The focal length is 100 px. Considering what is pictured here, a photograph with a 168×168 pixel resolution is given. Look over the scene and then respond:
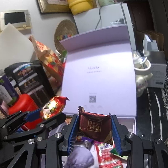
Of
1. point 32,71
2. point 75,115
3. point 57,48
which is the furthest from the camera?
point 57,48

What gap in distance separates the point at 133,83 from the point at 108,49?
4.95 inches

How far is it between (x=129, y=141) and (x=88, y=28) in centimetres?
92.2

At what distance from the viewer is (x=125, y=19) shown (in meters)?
0.620

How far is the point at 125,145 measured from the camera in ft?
0.196

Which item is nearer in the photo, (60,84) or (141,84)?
(141,84)

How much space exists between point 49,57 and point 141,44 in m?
1.018

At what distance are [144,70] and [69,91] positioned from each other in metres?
0.228

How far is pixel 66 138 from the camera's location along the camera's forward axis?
0.070 metres

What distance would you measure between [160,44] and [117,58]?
81.6 centimetres

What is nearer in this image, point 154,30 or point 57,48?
point 57,48

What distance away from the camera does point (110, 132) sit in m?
0.097

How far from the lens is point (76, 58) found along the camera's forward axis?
12.35 inches

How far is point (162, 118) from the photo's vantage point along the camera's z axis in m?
0.198

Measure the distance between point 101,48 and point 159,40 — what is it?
785 millimetres

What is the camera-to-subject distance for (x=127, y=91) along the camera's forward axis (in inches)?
8.25

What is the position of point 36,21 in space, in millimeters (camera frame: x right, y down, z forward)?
(-343, -441, 497)

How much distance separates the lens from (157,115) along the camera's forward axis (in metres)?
0.213

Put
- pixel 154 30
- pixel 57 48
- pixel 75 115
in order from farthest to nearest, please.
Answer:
pixel 154 30
pixel 57 48
pixel 75 115

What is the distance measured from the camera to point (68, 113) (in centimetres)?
26.9

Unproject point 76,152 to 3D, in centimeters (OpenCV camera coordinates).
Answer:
(-2.3, 16.0, 18.1)

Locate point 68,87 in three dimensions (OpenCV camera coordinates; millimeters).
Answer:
(-47, 11, 293)

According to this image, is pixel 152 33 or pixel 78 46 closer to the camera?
pixel 78 46
